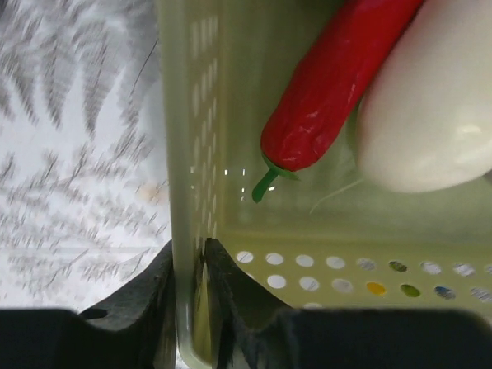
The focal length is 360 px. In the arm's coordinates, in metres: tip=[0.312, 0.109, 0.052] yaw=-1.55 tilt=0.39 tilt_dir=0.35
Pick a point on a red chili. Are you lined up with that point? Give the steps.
Red chili: pixel (329, 82)
Spot straight below the gripper: (193, 246)
Gap right in the picture ≈ 0.051 m
Gap up in the picture ≈ 0.060 m
Picture right, in the arm's axes = (cos(yaw), sin(yaw)) = (cos(-1.55), sin(-1.55)) = (0.021, -1.000)
Picture up, in the arm's axes = (-sin(yaw), cos(yaw)) = (1.000, 0.021)
Move = gap right · picture right + gap up · picture up = 0.051 · (0.021, -1.000) + 0.060 · (1.000, 0.021) = (0.061, -0.050) m
New position = tip + move = (0.312, 0.109) + (0.061, -0.050) = (0.373, 0.059) m
Length of the move = √(0.061² + (-0.050)²) = 0.079 m
Lined up (within 0.02 m)? 0.079 ≥ 0.02, so no
